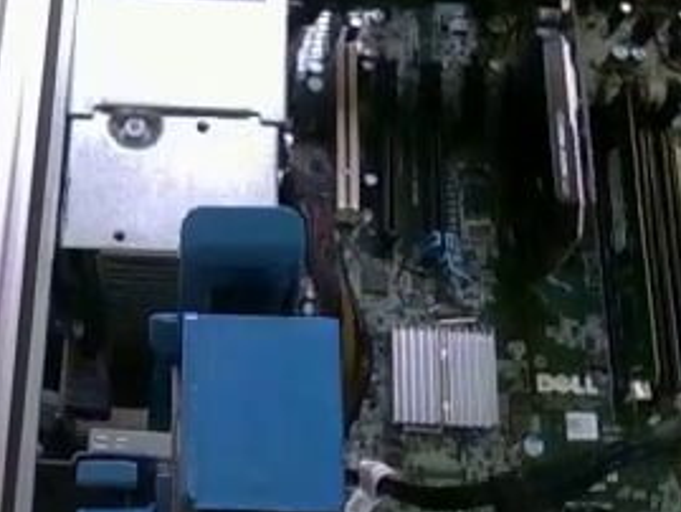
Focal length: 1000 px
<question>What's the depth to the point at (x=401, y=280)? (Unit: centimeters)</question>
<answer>Roughly 44.9 cm</answer>
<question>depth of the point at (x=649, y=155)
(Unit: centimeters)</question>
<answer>Roughly 48.6 cm</answer>
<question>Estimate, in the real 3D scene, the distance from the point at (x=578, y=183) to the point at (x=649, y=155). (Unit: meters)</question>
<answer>Roughly 0.101 m</answer>
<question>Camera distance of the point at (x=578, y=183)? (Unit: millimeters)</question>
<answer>Roughly 400 mm</answer>
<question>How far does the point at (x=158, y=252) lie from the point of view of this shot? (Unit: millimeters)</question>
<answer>Roughly 283 mm</answer>
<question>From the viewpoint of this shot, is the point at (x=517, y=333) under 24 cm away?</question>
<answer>No</answer>
